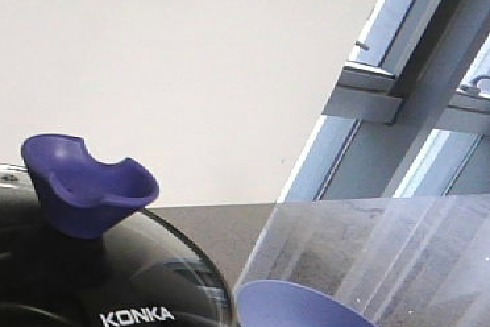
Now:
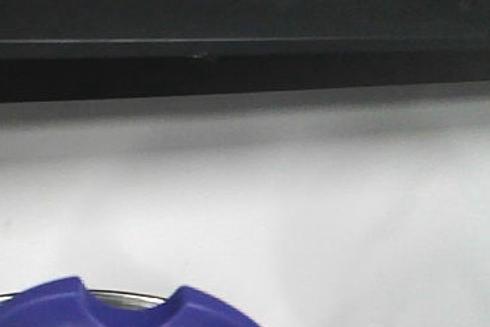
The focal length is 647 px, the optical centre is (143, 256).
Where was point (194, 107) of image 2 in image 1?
out of view
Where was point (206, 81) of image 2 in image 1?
out of view
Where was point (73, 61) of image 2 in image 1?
out of view
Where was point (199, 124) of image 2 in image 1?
out of view
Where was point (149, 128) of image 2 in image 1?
out of view
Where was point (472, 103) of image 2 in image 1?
out of view
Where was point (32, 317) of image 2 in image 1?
moved
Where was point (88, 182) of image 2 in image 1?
out of view
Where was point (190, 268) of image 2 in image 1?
out of view
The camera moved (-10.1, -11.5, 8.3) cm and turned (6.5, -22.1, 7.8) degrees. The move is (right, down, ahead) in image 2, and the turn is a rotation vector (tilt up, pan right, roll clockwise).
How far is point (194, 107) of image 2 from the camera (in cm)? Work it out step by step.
In image 1: out of view, so can't triangulate
Depth by eye ≈ 33.4 cm
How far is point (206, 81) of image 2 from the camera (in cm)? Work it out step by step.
In image 1: out of view, so can't triangulate
Depth by eye ≈ 26.1 cm
